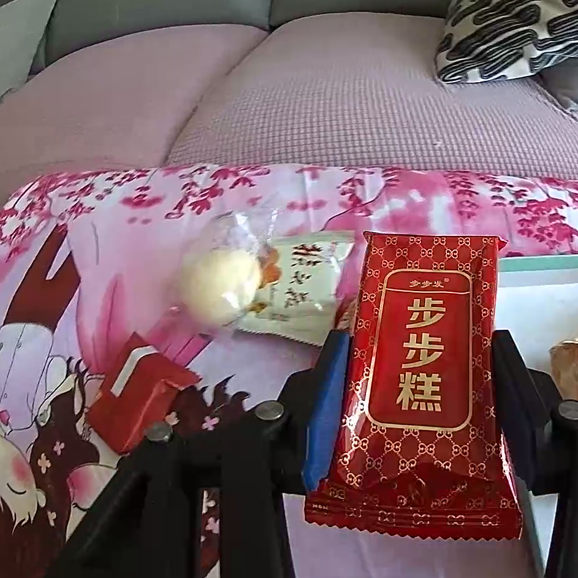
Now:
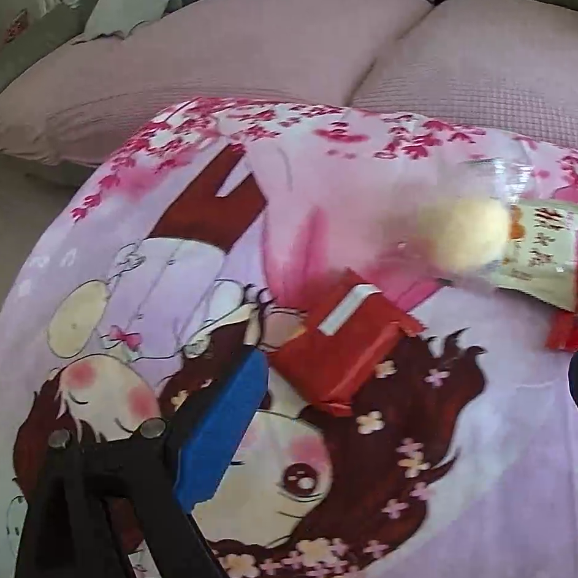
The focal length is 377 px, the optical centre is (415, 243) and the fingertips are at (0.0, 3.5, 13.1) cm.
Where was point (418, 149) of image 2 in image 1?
[203, 203]
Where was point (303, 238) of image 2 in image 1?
[106, 309]
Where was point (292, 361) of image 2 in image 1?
[97, 422]
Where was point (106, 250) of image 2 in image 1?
out of view
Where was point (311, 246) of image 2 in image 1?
[112, 316]
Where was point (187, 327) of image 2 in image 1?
[35, 400]
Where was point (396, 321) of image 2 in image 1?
[165, 378]
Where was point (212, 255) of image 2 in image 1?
[44, 335]
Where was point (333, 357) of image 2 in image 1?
[122, 415]
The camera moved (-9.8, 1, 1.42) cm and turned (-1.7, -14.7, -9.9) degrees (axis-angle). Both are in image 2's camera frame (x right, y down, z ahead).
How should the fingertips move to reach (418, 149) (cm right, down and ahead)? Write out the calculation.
In image 1: (203, 203)
Lens distortion: too large to triangulate
Estimated depth ≈ 30.7 cm
Right of the camera ≈ 0.3 cm
Down from the camera ≈ -7.8 cm
From the fingertips = (right, down, depth) - fingertips = (0.3, -7.8, 30.7) - (0.0, 3.5, 13.1) = (0.3, -11.3, 17.6) cm
Between the fingers? no
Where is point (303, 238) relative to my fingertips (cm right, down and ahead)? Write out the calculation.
In image 1: (106, 309)
Lens distortion: too large to triangulate
Estimated depth ≈ 24.1 cm
Right of the camera ≈ -7.4 cm
Down from the camera ≈ -0.3 cm
From the fingertips = (right, down, depth) - fingertips = (-7.4, -0.3, 24.1) - (0.0, 3.5, 13.1) = (-7.4, -3.8, 11.0) cm
Between the fingers? no
